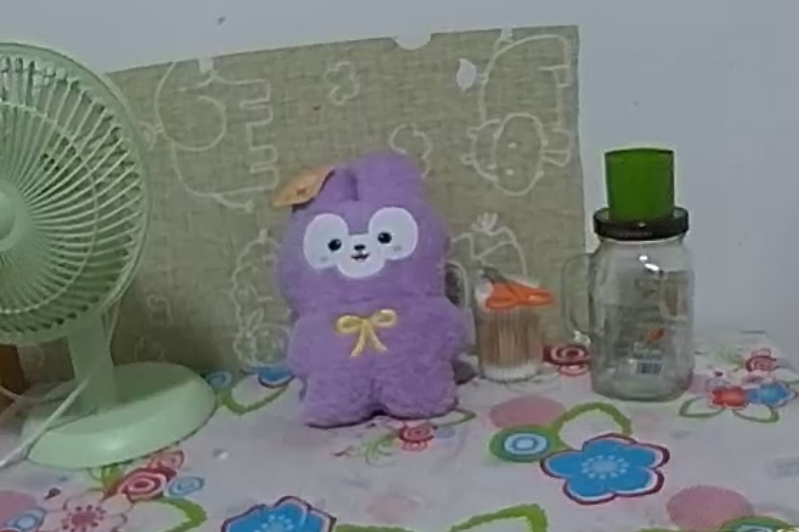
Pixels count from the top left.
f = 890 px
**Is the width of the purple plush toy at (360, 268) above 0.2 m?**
No.

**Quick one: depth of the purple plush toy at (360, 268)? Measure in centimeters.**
66.4

